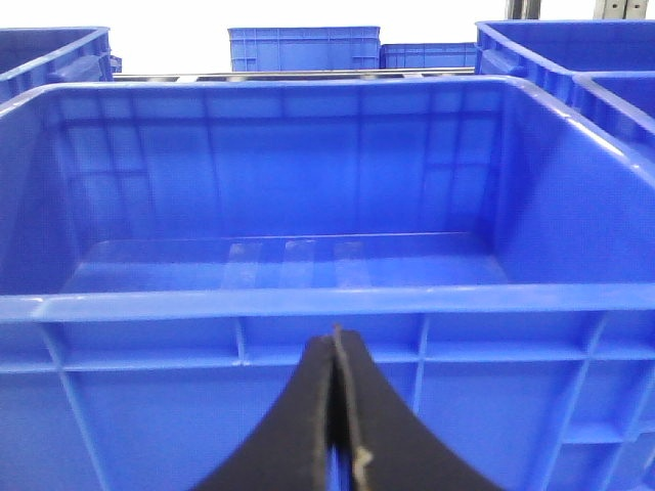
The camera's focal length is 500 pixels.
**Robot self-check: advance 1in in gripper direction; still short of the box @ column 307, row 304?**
Yes.

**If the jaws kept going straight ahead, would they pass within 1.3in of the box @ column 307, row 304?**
Yes.

